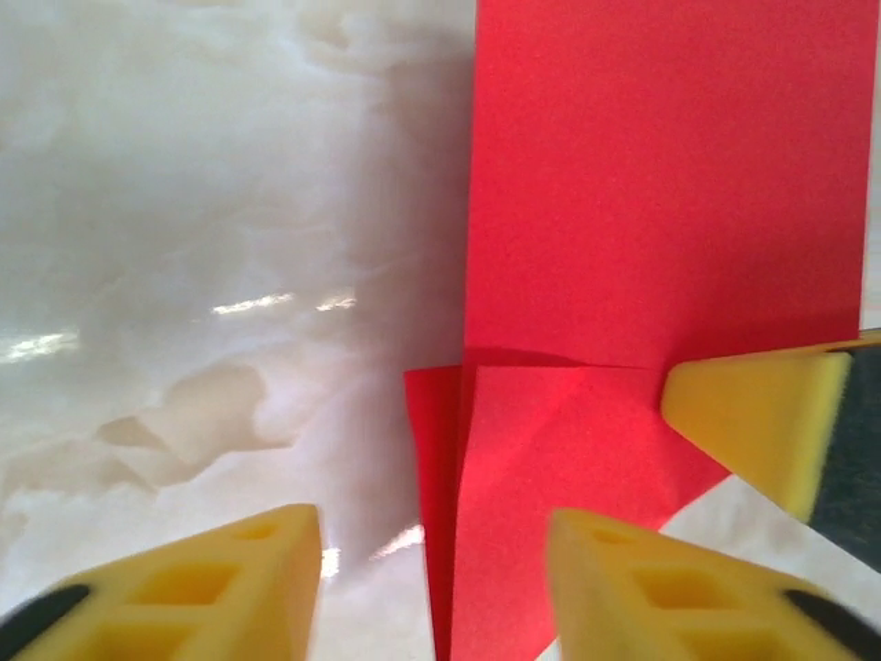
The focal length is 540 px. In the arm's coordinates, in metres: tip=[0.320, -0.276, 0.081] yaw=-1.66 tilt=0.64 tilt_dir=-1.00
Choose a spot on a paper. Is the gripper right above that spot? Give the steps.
Paper: at (647, 179)
Going straight down, the gripper lands at: (312, 440)
Error right in the image ≈ 0.069 m
Error up in the image ≈ 0.069 m
Image right, in the arm's axes = (cos(yaw), sin(yaw)) = (cos(-1.66), sin(-1.66)) = (-0.089, -0.996)
Image up, in the arm's axes = (-sin(yaw), cos(yaw)) = (0.996, -0.089)
Move = error right × image right + error up × image up = 0.069 × (-0.089, -0.996) + 0.069 × (0.996, -0.089) = (0.063, -0.075) m
Target = tip + move = (0.320, -0.276) + (0.063, -0.075) = (0.383, -0.351) m
Distance to move = √(0.063² + (-0.075)²) = 0.098 m
Lined up (within 0.02 m)? 0.098 ≥ 0.02, so no
